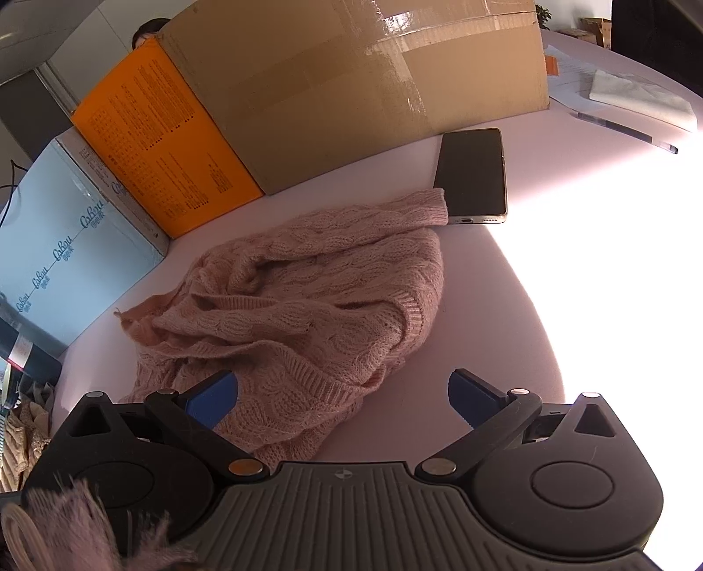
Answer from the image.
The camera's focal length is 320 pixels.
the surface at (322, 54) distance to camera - 289 millimetres
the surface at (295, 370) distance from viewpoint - 189 millimetres
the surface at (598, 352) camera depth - 155 millimetres
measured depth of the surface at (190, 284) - 347 millimetres
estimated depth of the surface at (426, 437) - 177 millimetres
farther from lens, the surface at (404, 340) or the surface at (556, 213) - the surface at (556, 213)
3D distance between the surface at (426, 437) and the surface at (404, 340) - 61 millimetres
